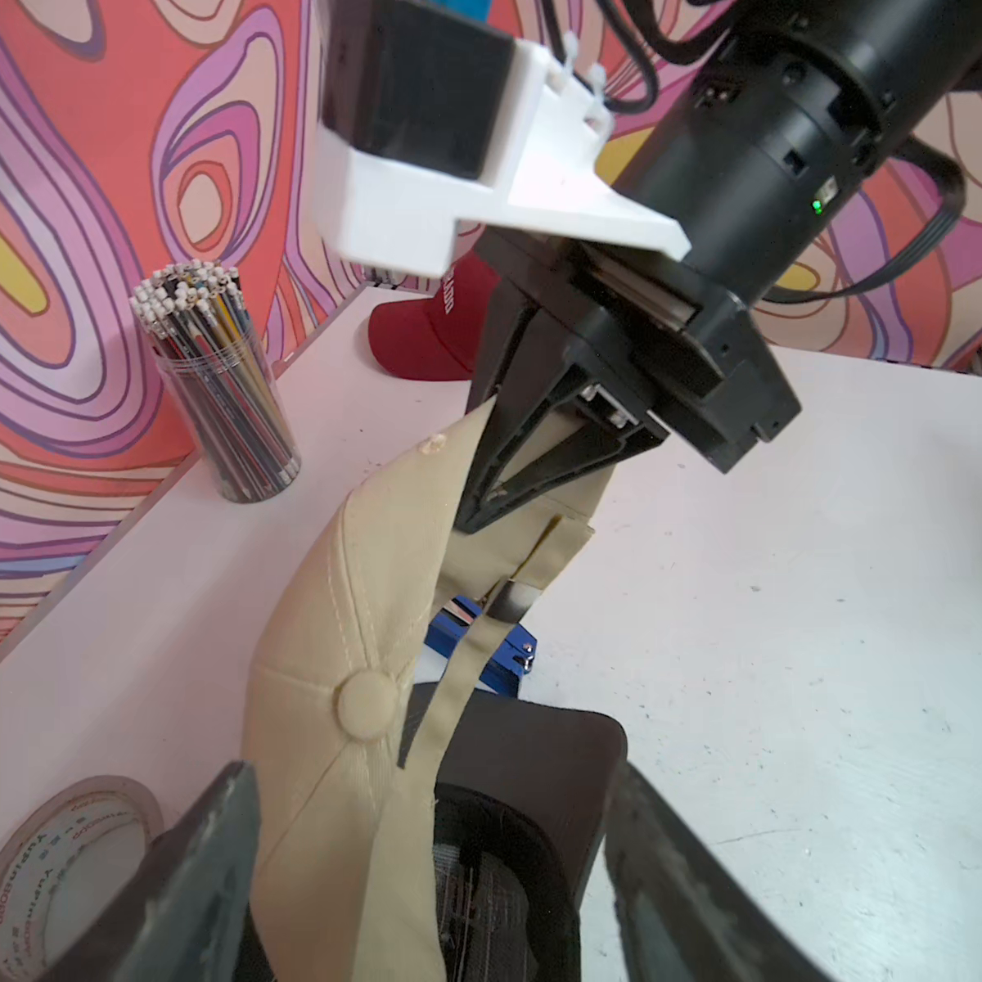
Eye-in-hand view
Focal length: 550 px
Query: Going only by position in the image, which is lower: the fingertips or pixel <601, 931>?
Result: Pixel <601, 931>
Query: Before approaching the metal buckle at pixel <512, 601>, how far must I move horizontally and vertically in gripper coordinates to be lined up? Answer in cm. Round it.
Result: 4 centimeters to the right, then 6 centimeters down
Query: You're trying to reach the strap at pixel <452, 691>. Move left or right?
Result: Right
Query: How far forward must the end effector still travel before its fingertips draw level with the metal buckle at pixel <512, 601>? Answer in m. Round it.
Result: Roughly 0.13 meters
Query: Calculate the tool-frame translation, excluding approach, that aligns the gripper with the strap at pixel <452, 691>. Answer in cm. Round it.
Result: 1 centimeter to the right, then 10 centimeters down
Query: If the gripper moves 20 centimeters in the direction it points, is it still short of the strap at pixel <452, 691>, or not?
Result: No
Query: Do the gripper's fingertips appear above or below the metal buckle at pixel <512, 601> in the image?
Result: Below
